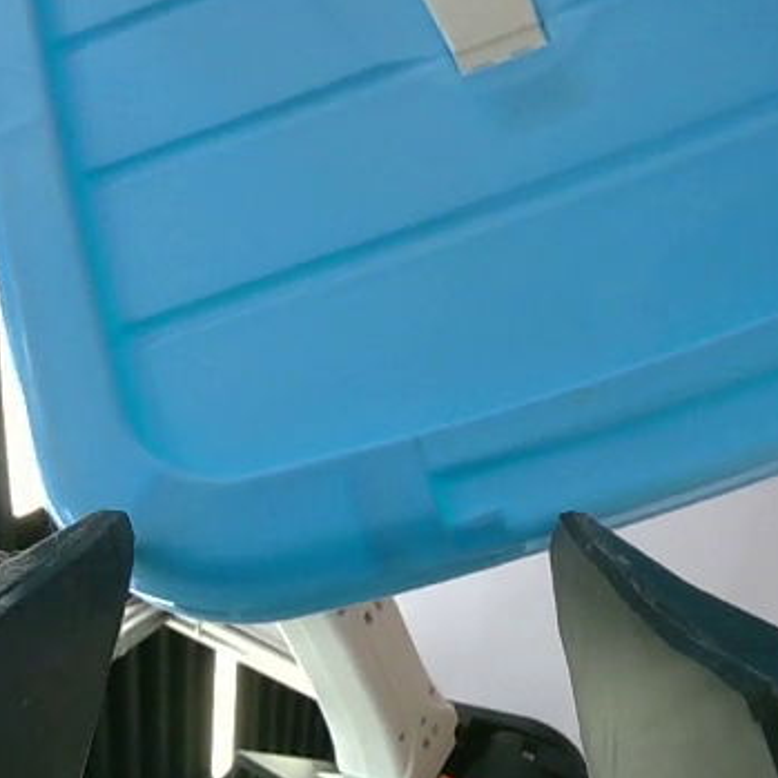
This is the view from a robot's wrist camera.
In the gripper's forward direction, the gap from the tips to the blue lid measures 6cm.
